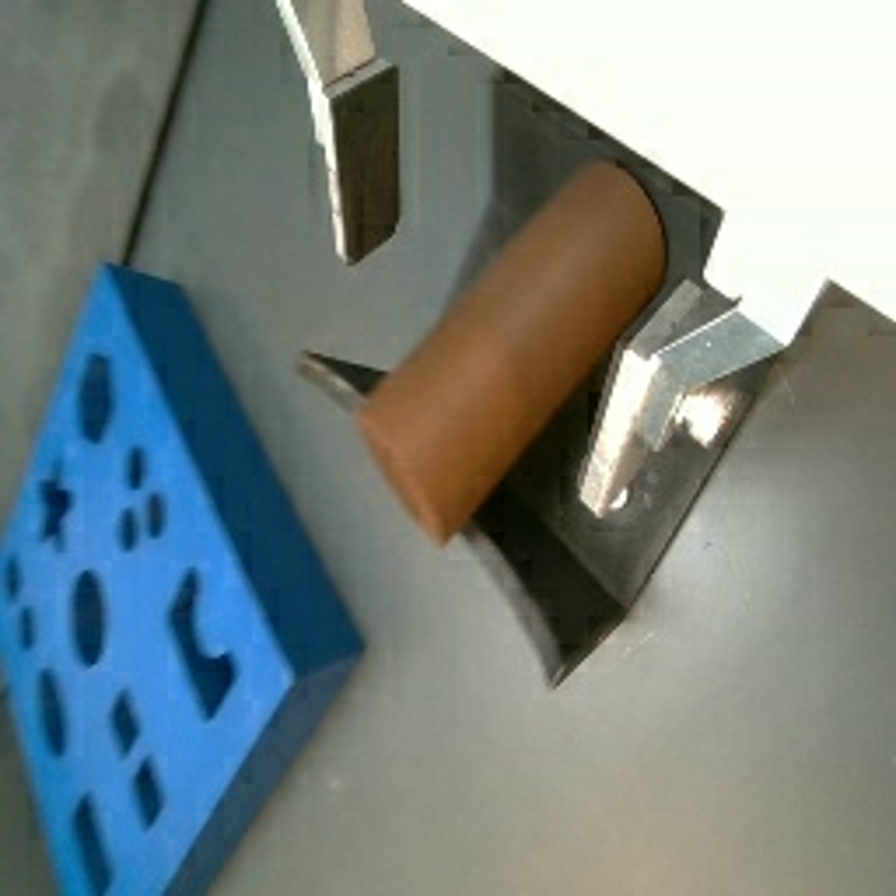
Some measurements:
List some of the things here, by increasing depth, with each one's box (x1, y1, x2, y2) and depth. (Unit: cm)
- brown cylinder: [357, 164, 665, 542]; 15.1 cm
- blue board with holes: [0, 266, 360, 896]; 27.6 cm

